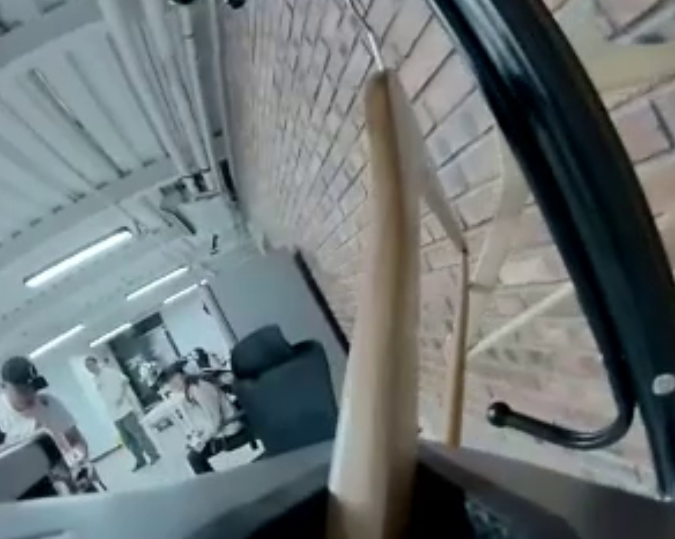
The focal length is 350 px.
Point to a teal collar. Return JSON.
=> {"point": null}
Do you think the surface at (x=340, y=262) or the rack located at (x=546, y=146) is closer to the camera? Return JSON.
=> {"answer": "rack located at (x=546, y=146)"}
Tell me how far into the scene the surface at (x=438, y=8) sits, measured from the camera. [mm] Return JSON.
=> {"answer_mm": 146}
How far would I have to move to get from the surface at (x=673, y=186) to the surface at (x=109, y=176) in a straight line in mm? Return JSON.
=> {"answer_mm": 3616}
